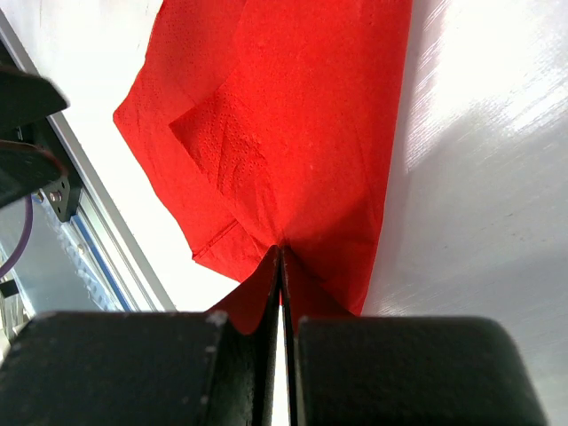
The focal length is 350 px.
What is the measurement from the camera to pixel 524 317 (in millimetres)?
98

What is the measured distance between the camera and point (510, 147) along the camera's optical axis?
0.088 metres

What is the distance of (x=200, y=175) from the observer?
164 millimetres

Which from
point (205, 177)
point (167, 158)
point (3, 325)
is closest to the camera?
point (205, 177)

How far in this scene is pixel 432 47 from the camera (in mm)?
93

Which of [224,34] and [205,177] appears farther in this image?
[205,177]

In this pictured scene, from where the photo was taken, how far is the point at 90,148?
0.848ft

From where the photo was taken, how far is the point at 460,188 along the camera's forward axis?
0.326 ft

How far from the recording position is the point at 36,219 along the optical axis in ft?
1.340

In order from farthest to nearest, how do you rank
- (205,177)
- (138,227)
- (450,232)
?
(138,227), (205,177), (450,232)

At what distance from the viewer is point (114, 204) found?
0.261 m

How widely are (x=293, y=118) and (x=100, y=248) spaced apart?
25.4 cm

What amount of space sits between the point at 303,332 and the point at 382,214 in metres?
0.086

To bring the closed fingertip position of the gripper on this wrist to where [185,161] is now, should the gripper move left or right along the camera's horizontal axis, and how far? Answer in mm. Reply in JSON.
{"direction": "left", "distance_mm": 46}

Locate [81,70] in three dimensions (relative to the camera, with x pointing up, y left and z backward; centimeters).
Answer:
(9.5, 13.7, -23.1)

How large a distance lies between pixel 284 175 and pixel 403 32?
0.193 ft

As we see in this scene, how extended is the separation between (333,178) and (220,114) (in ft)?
0.192

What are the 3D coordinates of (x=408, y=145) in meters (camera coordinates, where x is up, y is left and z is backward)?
(0.020, -0.037, -0.105)

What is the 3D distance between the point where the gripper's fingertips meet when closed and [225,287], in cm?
5.8

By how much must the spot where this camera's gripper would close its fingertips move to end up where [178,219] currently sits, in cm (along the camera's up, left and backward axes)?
(1.4, 5.7, -4.6)

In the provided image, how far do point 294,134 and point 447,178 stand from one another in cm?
5.1

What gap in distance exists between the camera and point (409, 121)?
10.3 cm

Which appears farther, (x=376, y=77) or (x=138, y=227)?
(x=138, y=227)

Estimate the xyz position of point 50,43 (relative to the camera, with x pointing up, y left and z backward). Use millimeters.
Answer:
(124, 172, -251)

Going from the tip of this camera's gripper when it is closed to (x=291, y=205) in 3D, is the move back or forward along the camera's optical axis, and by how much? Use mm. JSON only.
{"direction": "back", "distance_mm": 21}

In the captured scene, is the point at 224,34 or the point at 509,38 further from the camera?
the point at 224,34
